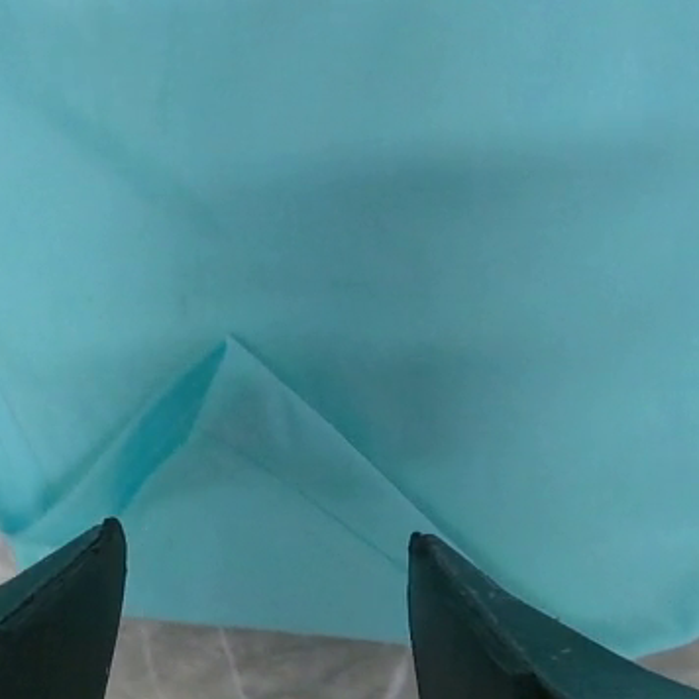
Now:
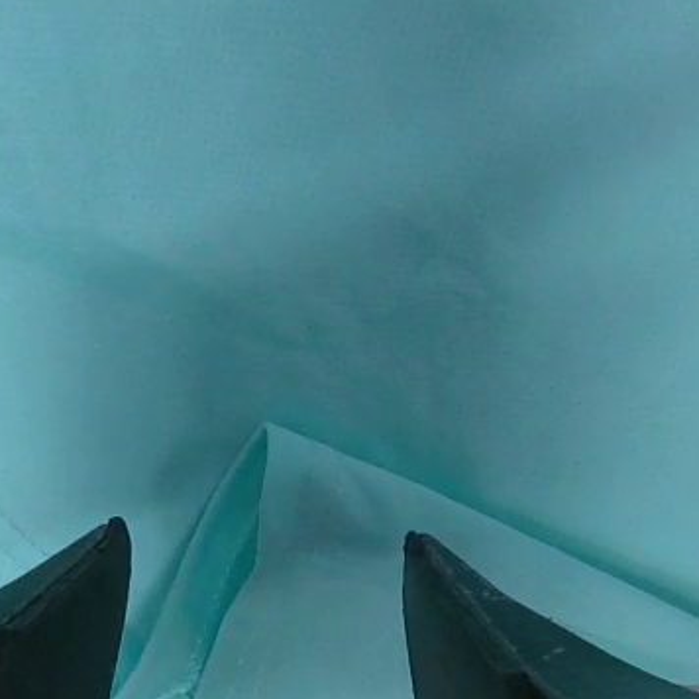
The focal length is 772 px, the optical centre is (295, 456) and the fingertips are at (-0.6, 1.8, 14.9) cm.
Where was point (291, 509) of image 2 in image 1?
[223, 412]
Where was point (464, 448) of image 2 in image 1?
[367, 404]
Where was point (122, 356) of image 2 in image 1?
[133, 247]
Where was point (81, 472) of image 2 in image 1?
[66, 336]
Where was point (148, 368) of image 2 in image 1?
[150, 262]
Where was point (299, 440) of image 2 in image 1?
[249, 358]
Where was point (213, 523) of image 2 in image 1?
[156, 408]
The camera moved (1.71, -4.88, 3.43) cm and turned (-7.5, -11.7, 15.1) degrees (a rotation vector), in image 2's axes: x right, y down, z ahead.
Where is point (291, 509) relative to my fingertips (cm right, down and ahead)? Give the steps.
Same point in image 1: (223, 412)
Lens distortion: small
Corrected for the turn = (223, 412) rotated by (7.5, 11.7, -15.1) degrees = (357, 310)
Disparity in y = 310 − 509 = -199 px
Pixels from centre = 310 − 456 = -146 px
Depth = (focal length × move down − pixels from centre × move ahead) / disparity = (772 × (-4.88) − (-146) × 3.43) / (-199) = (-3767.36 − (-500.78)) / (-199) = -3266.58 / (-199) = 16.4 cm
Right of the camera = (x − centre x) × depth / focal length = (291 − 295) × 16.4 / 772 = -0.1 cm
Down from the camera = (y − centre y) × depth / focal length = (509 − 456) × 16.4 / 772 = 1.1 cm
Offset = (right, down, depth) − fingertips = (-0.1, 1.1, 16.4) − (-0.6, 1.8, 14.9) = (0.5, -0.7, 1.5) cm
Would the fingertips close on that exact spot? maybe
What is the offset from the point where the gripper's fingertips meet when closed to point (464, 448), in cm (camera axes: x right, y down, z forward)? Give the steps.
Same point in image 1: (367, 404)
Lens distortion: small
Corrected for the turn = (367, 404) rotated by (7.5, 11.7, -15.1) degrees = (502, 258)
Disparity in y = 258 − 448 = -190 px
Pixels from centre = 258 − 456 = -198 px
Depth = (focal length × move down − pixels from centre × move ahead) / disparity = (772 × (-4.88) − (-198) × 3.43) / (-190) = (-3767.36 − (-679.14)) / (-190) = -3088.22 / (-190) = 16.3 cm
Right of the camera = (x − centre x) × depth / focal length = (464 − 295) × 16.3 / 772 = 3.6 cm
Down from the camera = (y − centre y) × depth / focal length = (448 − 456) × 16.3 / 772 = -0.2 cm
Offset = (right, down, depth) − fingertips = (3.6, -0.2, 16.3) − (-0.6, 1.8, 14.9) = (4.2, -2.0, 1.4) cm
Would the fingertips close on that exact spot? no
